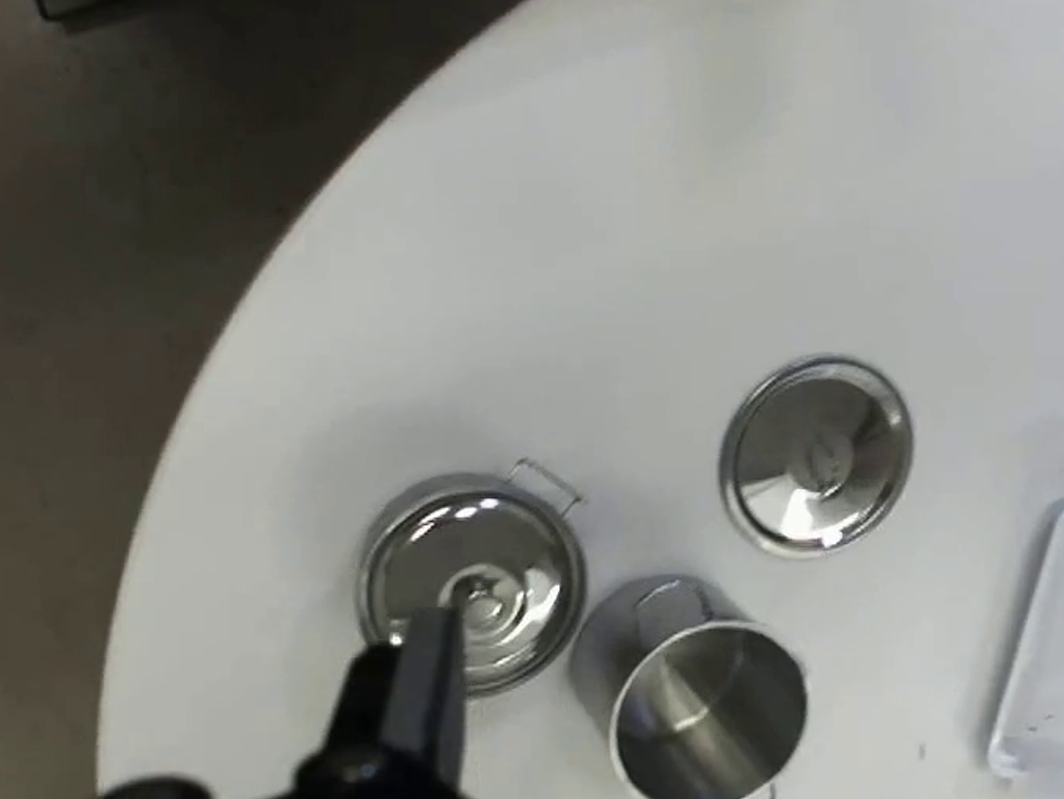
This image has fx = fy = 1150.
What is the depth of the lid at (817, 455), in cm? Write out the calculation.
Physical span ≈ 9.5 cm
Edges: (744, 528), (890, 383)
Span in pixels = √((890 - 744)² + (528 - 383)²) = 206 px
Distance from the camera = focal length × physical span / span in pixels = 1150 × 9.5 / 206 = 53.0 cm
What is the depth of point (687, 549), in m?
0.543
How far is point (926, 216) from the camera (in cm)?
52.3
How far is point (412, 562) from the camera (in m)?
0.478
